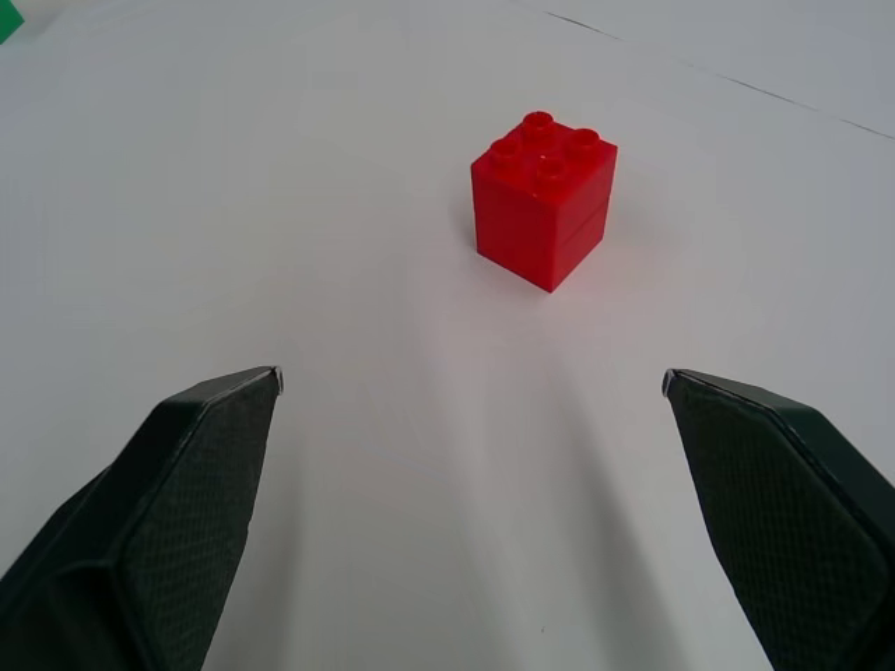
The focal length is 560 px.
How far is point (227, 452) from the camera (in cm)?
7.8
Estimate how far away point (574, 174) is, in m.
0.158
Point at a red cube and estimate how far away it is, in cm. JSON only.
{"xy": [541, 182], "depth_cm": 15.6}
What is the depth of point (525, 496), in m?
0.141
